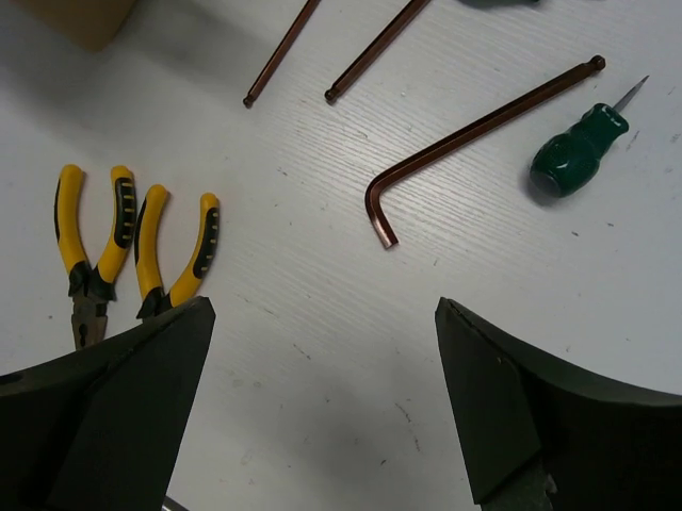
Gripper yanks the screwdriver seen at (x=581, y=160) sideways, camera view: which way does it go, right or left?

Left

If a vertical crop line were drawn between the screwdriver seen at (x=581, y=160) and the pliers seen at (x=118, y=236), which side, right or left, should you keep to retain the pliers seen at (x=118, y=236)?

Left

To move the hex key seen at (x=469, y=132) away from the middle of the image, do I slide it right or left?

Right

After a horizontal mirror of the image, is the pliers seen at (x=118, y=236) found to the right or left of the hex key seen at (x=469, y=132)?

Right

